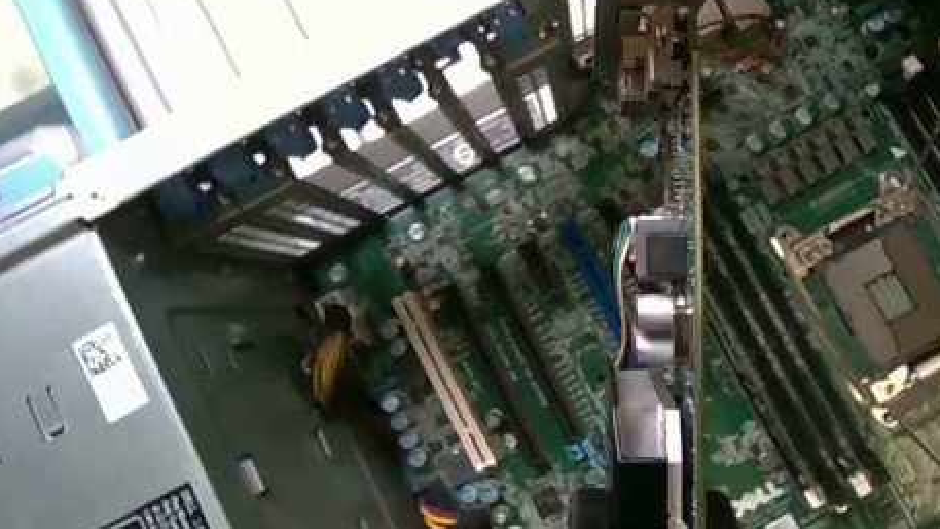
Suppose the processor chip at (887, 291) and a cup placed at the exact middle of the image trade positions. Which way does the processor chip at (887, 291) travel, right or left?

Left.

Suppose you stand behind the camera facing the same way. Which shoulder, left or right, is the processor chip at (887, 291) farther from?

Left.

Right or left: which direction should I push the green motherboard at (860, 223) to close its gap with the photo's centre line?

Left.

